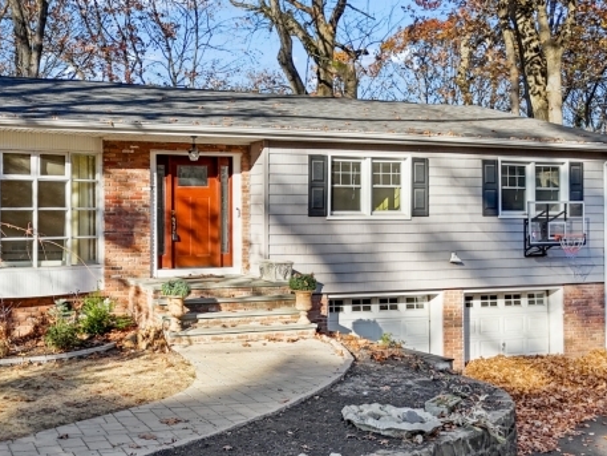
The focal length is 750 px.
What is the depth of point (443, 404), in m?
7.24
